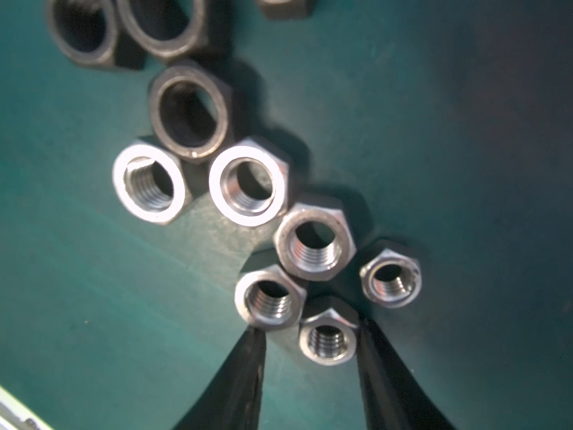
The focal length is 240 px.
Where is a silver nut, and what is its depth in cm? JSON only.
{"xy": [329, 324], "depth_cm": 8.6}
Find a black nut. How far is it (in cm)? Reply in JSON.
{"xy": [90, 38], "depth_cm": 6.9}
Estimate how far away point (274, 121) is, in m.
0.075
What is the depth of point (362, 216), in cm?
8.1
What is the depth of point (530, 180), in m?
0.073
